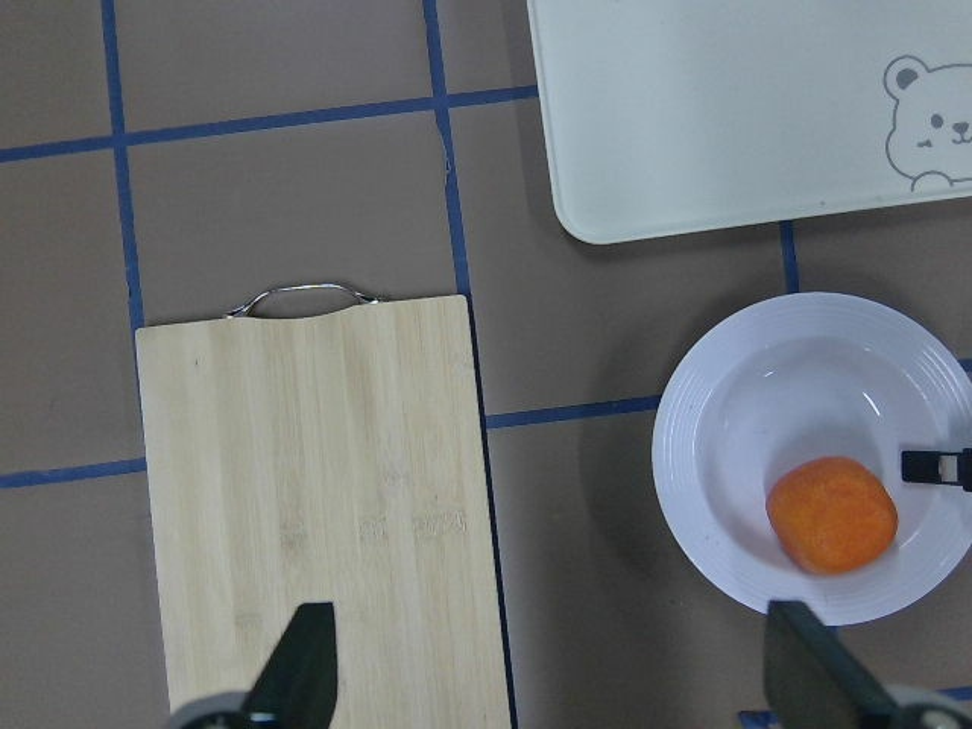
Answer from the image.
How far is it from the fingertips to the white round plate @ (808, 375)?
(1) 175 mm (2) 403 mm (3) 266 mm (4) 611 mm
(2) 403 mm
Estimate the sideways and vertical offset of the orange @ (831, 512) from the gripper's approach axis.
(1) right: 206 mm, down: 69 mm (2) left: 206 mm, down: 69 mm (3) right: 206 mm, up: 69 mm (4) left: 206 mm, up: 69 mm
(1) right: 206 mm, down: 69 mm
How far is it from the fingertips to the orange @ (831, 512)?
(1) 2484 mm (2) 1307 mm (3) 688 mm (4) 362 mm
(4) 362 mm
